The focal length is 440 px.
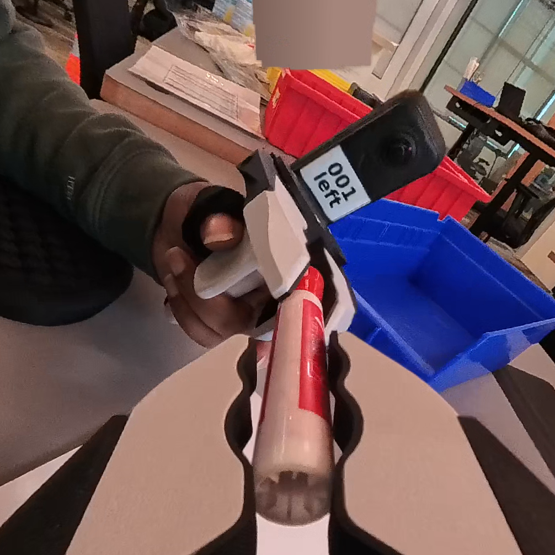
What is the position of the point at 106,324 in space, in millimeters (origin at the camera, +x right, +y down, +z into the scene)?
(-116, 35, 306)

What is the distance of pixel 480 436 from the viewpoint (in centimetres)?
8.3

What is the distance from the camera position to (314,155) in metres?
0.292

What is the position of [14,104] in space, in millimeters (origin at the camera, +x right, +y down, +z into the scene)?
(-186, -116, 356)

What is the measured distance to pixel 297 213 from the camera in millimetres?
223

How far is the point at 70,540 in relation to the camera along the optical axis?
0.063 meters

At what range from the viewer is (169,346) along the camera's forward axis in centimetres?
31.6

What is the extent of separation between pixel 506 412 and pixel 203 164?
0.505m

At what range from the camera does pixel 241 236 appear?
8.42 inches

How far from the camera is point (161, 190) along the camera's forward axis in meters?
0.321

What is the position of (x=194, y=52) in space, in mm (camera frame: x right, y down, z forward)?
(-187, -494, 1158)

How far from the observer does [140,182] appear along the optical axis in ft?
1.074

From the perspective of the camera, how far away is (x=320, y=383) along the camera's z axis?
4.28 inches
